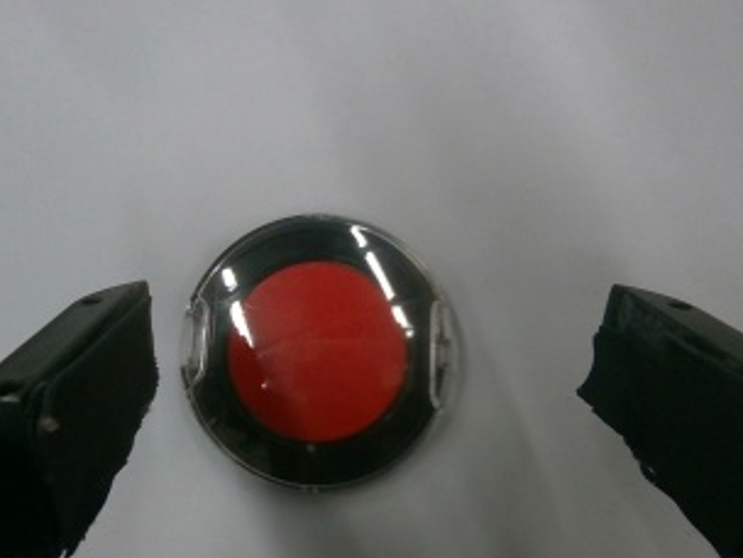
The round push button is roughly six centimetres across.
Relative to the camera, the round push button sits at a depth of twelve centimetres.
